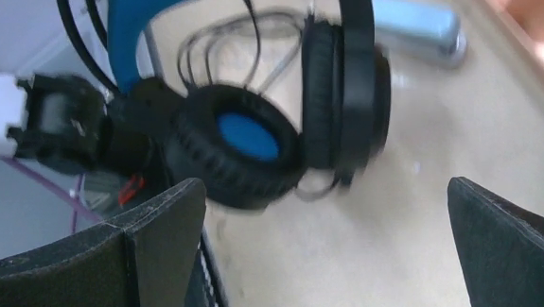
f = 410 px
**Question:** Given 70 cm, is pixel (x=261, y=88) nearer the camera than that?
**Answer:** Yes

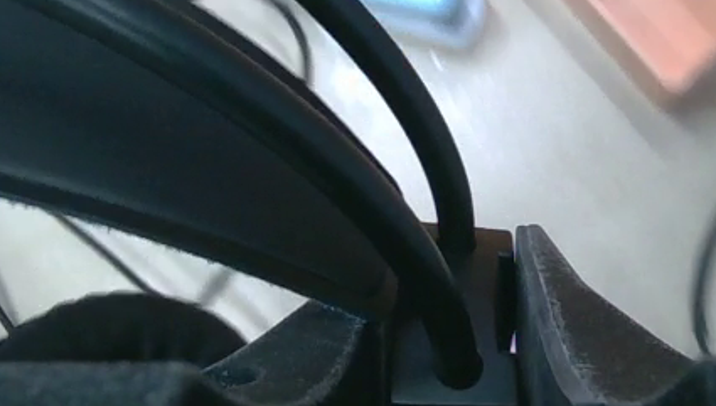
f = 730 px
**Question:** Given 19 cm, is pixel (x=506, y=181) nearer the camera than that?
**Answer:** No

